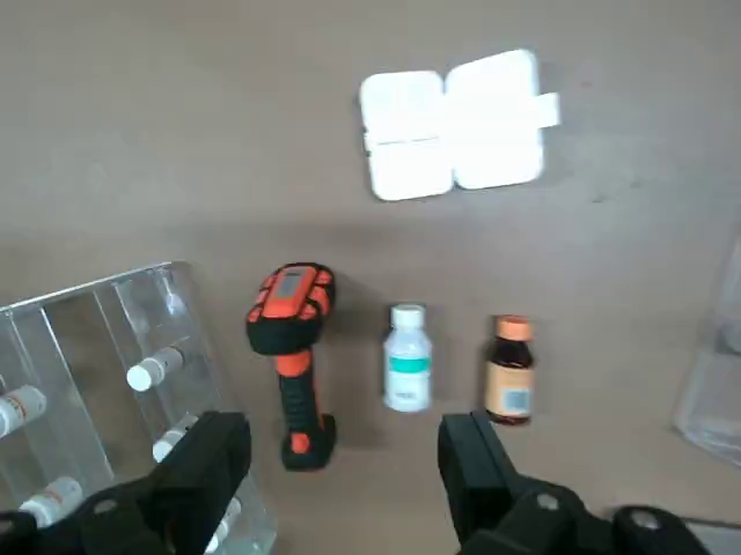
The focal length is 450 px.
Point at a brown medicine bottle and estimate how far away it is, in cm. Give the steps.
Pixel: (511, 361)
Edge pixels: (507, 423), (512, 316)
Size in pixels = √((512 - 507)² + (423 - 316)²) = 107 px
True size ≈ 10.1 cm
Distance from the camera = focal length × true size / size in pixels = 450 × 10.1 / 107 = 42.5 cm
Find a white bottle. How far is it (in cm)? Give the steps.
Pixel: (408, 347)
Edge pixels: (408, 304), (408, 411)
Size in pixels = 411 - 304 = 107 px
True size ≈ 10.2 cm
Distance from the camera = focal length × true size / size in pixels = 450 × 10.2 / 107 = 42.9 cm
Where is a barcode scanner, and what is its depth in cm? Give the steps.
Pixel: (294, 303)
Edge pixels: (291, 264), (291, 470)
Size in pixels = 470 - 264 = 206 px
True size ≈ 19.8 cm
Distance from the camera = focal length × true size / size in pixels = 450 × 19.8 / 206 = 43.3 cm
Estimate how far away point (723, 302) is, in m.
0.412
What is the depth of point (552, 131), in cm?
40.5
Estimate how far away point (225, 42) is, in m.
0.430
